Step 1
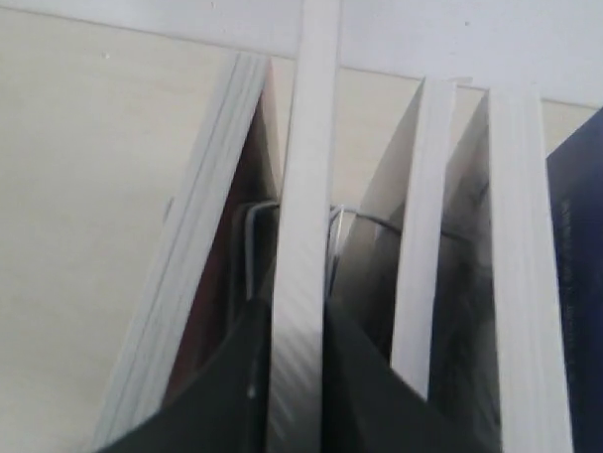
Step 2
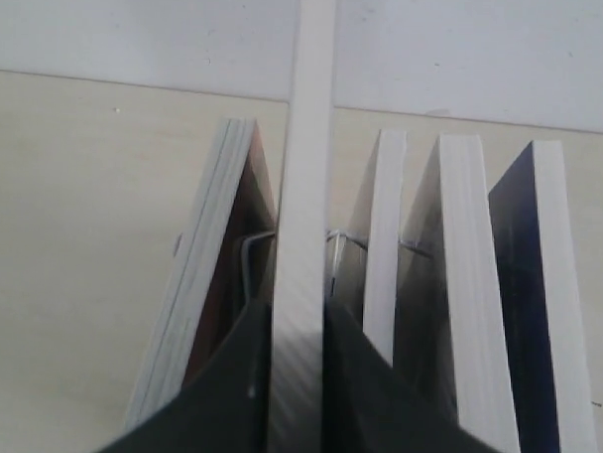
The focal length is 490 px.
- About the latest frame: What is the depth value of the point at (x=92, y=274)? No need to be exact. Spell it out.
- Four hundred twenty millimetres.
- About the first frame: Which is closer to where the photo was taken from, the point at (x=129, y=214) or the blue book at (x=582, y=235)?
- The blue book at (x=582, y=235).
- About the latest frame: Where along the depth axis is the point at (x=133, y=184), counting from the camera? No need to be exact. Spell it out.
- Four hundred fifty-nine millimetres.
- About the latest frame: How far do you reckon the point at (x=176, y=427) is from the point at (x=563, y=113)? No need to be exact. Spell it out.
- Four hundred sixty-two millimetres.
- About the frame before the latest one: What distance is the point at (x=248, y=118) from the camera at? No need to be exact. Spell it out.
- One hundred sixty-nine millimetres.
